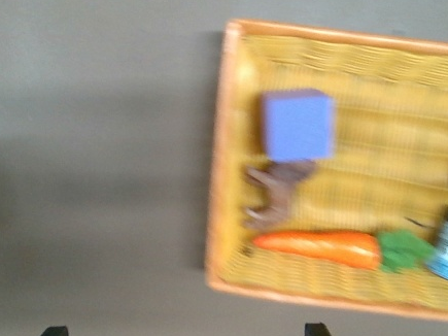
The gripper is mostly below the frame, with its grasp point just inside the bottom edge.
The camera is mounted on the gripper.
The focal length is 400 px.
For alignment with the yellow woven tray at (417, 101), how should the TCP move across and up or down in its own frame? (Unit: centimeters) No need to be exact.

Move the gripper 24 cm to the right and 12 cm up.

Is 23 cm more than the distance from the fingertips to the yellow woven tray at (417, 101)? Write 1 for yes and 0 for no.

0

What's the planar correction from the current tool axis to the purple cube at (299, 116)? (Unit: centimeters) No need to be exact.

Aligning the claw with the purple cube at (299, 116) in the gripper's frame takes 9 cm to the right and 10 cm up.

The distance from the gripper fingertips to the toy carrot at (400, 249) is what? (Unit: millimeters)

367 mm, roughly.

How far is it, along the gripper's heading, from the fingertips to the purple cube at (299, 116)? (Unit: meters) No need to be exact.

0.23 m in the pointing direction.

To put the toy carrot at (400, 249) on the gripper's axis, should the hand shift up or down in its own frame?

In gripper coordinates, pointing straight at the toy carrot at (400, 249) requires the gripper to move down.

